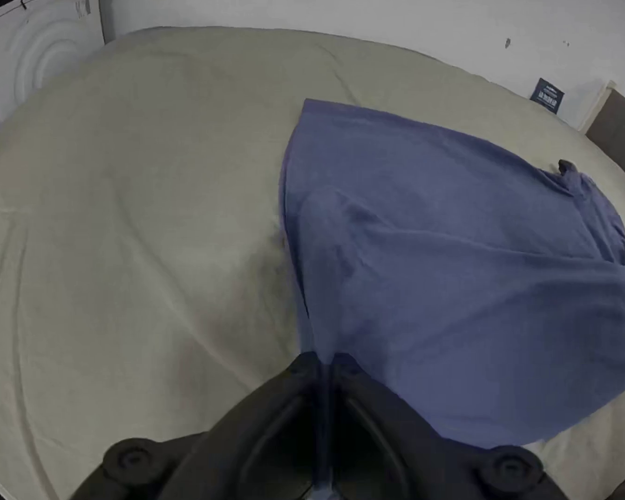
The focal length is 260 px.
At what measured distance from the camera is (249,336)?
14.8cm

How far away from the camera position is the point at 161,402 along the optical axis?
0.389 ft

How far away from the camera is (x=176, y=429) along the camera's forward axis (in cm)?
11.2

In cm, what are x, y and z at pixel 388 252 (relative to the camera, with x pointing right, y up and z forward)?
(5.4, -0.2, 18.3)

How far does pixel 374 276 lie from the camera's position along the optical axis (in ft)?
0.57

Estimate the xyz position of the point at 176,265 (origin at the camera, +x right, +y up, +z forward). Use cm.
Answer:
(-9.3, -1.0, 16.5)

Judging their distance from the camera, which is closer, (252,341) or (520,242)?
(252,341)

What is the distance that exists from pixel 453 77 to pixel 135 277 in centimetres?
82.0

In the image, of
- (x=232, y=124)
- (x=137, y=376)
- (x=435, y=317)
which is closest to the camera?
(x=137, y=376)

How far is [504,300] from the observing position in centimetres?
17.4

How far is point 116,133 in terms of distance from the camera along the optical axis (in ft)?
0.79

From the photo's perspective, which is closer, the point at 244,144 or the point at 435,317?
the point at 435,317

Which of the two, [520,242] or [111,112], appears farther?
[111,112]

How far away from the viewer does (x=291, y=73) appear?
1.206 feet

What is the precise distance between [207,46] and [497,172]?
2.091 ft

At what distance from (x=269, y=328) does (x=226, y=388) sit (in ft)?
0.14

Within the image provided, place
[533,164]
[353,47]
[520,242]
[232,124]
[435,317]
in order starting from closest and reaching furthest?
1. [435,317]
2. [520,242]
3. [232,124]
4. [533,164]
5. [353,47]

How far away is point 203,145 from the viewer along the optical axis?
23.5 cm

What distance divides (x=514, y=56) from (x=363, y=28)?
62.3 cm

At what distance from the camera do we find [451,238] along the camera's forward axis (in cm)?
19.5

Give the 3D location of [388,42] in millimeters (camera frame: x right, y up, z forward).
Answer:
(261, 748, 730)

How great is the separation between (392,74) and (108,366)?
61.2cm

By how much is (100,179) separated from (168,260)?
0.449 feet
